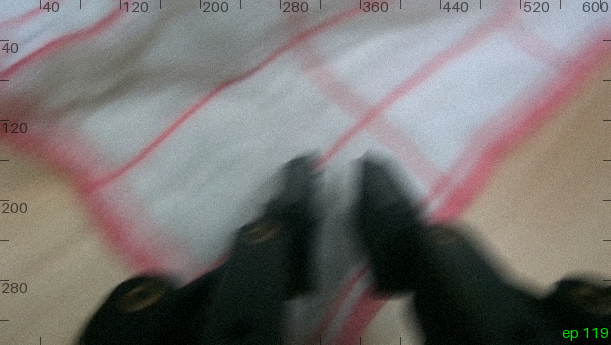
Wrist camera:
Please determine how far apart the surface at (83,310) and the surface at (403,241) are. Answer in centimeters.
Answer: 11.8 cm
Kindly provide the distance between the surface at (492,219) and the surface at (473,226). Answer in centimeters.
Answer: 1.0 cm
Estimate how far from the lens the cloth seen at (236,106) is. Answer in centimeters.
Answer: 15.0 cm
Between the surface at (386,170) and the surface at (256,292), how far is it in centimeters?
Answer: 5.4 cm
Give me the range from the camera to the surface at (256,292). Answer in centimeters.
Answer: 5.4 cm
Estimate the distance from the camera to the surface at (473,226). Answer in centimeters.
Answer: 13.6 cm
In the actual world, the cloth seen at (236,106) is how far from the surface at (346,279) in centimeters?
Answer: 9.0 cm
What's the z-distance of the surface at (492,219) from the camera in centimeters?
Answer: 13.8 cm
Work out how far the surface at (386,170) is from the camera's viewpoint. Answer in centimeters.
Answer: 9.3 cm
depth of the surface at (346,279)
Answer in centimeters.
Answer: 11.8 cm
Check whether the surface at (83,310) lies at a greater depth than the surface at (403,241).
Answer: Yes
